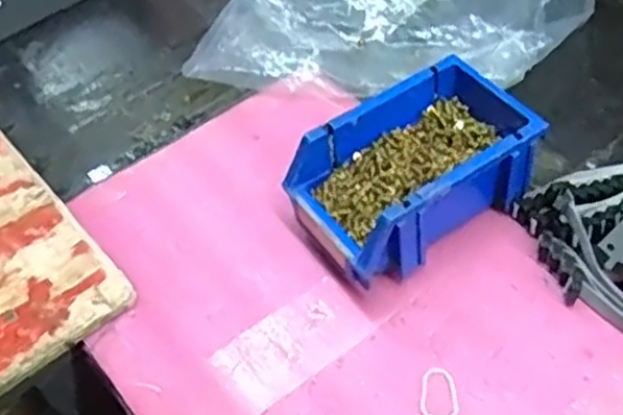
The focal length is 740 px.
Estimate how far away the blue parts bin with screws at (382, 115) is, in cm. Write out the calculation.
Opposite edges: (312, 236), (517, 100)
Actual size ≈ 17.3 cm
Size in the image = sqrt((517 - 312)^2 + (236 - 100)^2) = 246 px
Distance from the camera = focal length * actual size / size in the image = 740 * 17.3 / 246 = 52.0 cm
